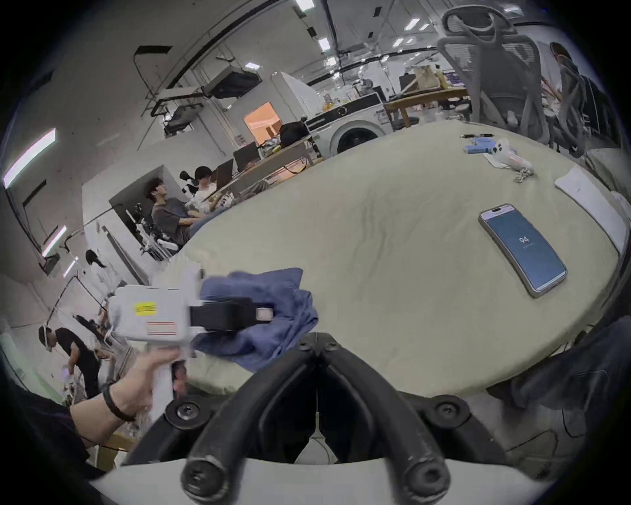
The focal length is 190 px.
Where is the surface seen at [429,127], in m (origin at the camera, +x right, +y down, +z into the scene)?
(0.600, -0.662, 0.717)

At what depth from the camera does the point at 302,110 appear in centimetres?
488.6

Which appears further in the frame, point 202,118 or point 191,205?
point 202,118

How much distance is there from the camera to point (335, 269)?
11.35 inches

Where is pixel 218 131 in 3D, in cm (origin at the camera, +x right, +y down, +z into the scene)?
(-321.2, -403.1, 478.5)

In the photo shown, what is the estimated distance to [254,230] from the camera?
60.8 centimetres

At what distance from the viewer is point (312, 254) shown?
34.7 cm

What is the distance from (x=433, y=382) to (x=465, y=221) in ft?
0.752

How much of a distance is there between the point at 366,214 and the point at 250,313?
28.0 centimetres

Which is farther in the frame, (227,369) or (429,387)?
(227,369)

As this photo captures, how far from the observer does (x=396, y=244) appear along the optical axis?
264 mm

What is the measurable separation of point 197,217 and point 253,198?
953mm

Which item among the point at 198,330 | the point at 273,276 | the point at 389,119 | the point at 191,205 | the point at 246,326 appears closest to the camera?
the point at 198,330

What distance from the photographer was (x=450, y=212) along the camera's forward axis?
25.0 centimetres

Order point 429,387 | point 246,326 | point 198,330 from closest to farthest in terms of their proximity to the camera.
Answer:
point 429,387 < point 198,330 < point 246,326

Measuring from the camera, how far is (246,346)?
227 millimetres

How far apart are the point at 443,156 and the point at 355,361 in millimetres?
568

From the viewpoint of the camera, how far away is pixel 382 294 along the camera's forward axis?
217 millimetres

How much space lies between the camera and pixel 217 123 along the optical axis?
4.602 metres

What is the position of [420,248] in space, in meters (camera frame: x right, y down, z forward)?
(0.148, -0.007, 0.237)

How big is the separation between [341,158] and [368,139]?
589 millimetres

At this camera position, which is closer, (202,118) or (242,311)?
(242,311)

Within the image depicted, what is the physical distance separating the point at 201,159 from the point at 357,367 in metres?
6.536
